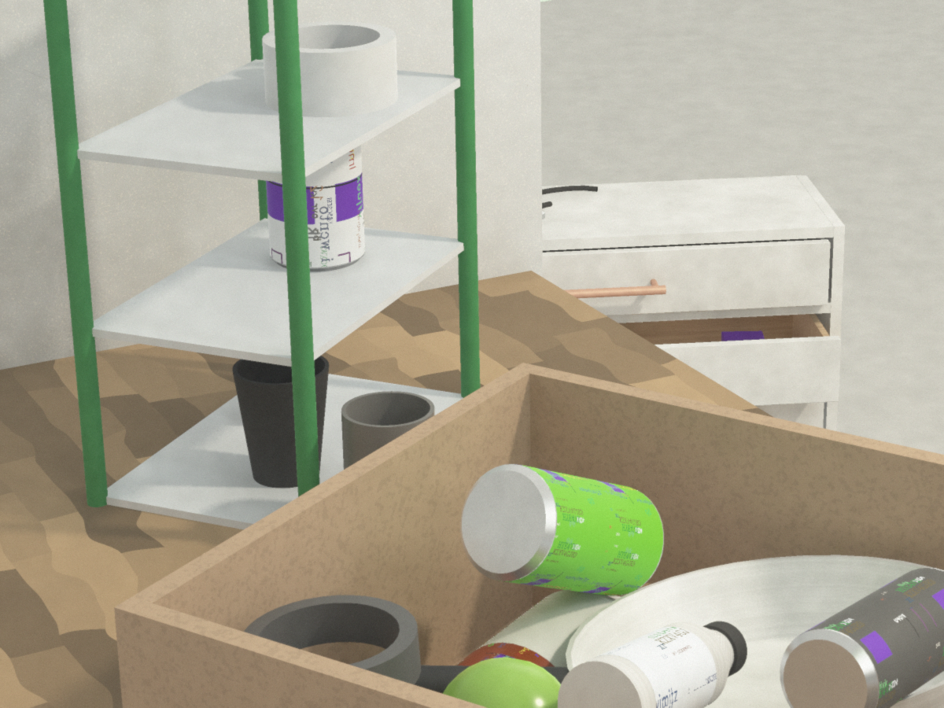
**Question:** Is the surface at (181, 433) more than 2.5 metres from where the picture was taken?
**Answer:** nope

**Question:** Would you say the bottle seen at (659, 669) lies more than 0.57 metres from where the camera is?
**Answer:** yep

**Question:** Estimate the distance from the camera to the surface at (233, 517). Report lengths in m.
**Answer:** roughly 1.68 metres

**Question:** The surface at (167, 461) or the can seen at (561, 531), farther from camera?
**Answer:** the surface at (167, 461)

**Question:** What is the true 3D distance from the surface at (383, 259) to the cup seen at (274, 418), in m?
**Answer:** roughly 0.18 metres

